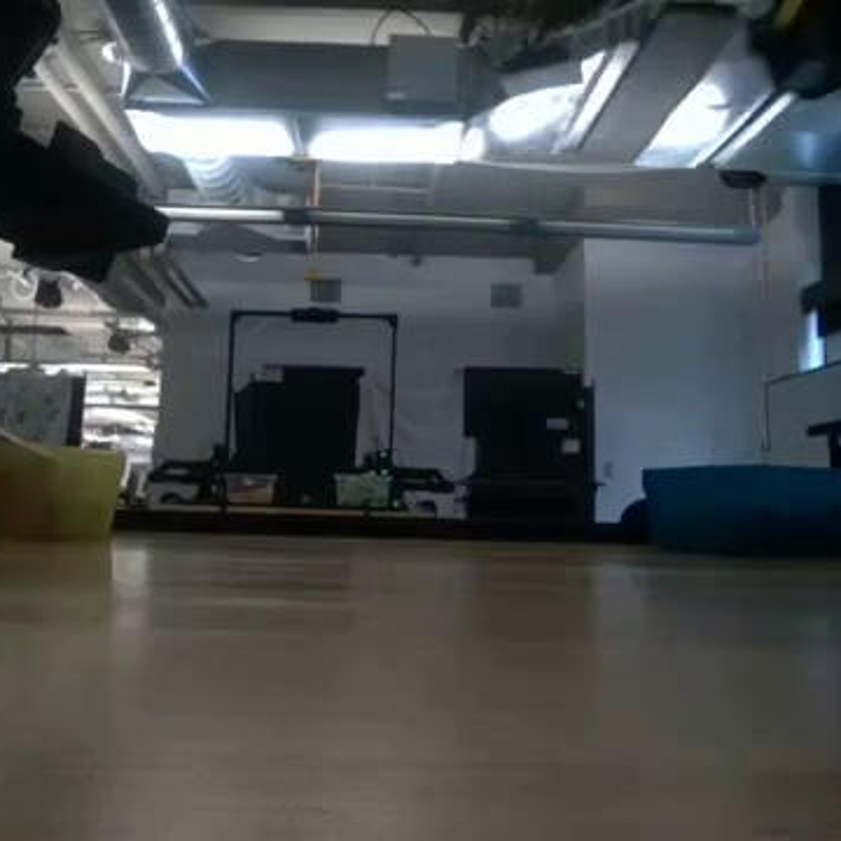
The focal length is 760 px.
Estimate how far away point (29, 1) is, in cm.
30.3
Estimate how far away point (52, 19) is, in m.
0.312
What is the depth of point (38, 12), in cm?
30.9
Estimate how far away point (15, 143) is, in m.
0.254
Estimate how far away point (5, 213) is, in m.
0.256
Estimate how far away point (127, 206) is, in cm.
29.0
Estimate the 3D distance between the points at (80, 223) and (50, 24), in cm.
8.8
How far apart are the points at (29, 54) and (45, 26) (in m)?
0.013
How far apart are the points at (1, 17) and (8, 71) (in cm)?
2.2
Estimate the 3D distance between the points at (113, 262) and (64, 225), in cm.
7.4
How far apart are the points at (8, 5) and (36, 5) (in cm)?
1.2
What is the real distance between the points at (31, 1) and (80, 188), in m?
0.109
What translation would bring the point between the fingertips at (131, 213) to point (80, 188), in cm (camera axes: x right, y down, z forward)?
-1.2, -0.4, -1.7
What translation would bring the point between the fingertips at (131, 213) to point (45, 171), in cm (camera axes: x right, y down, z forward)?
-2.3, -0.9, -1.7
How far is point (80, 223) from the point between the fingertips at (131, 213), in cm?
4.1
